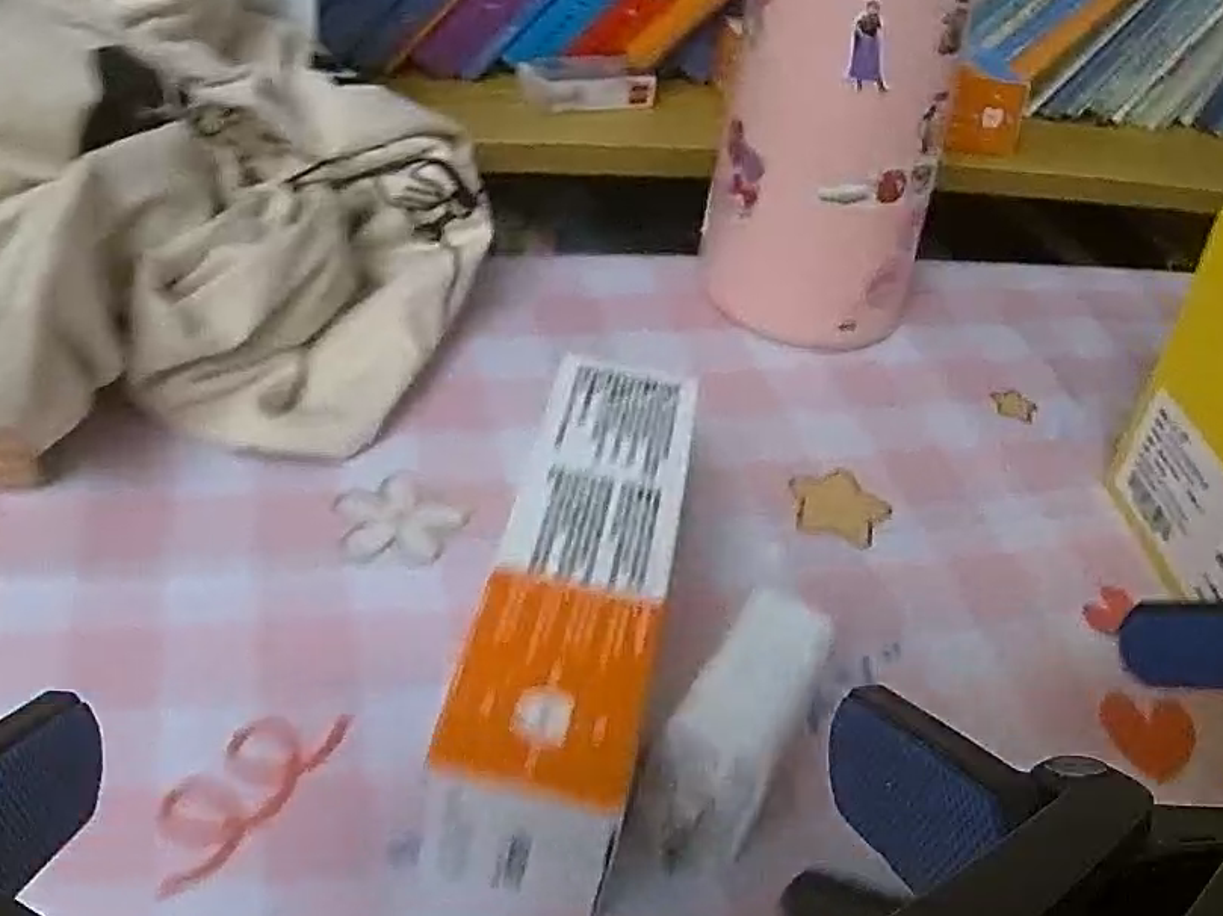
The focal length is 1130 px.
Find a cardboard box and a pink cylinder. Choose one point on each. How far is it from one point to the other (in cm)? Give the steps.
Cardboard box: pixel (537, 744), depth: about 21.6 cm
Pink cylinder: pixel (839, 103), depth: about 36.5 cm
Offset across the image: about 20.8 cm
Depth offset = 36.5 - 21.6 = 14.9 cm
Distance = sqrt(offset across the image^2 + depth offset^2) = sqrt(20.8^2 + 14.9^2) = 25.6 cm
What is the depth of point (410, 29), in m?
0.491
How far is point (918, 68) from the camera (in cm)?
35.5
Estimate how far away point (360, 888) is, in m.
0.244
